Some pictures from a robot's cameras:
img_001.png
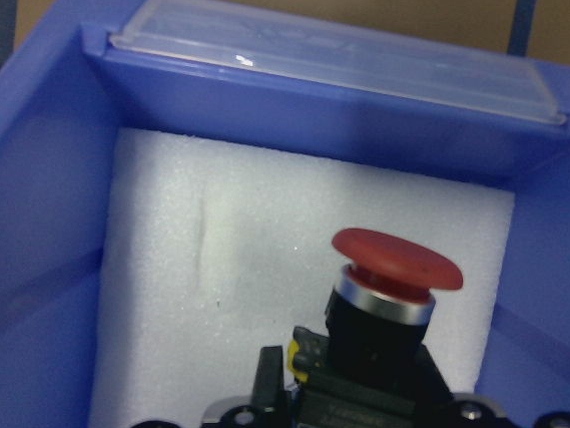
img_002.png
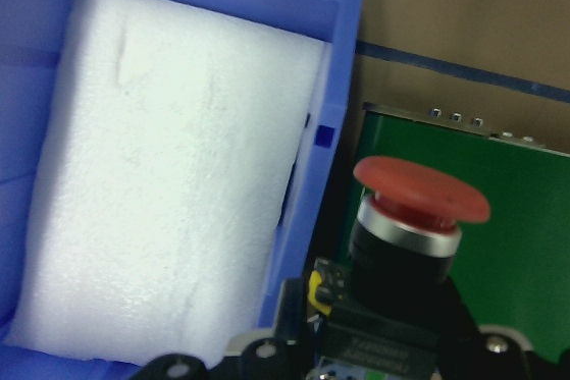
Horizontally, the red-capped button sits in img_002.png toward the right.
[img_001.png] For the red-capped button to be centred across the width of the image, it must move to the left.
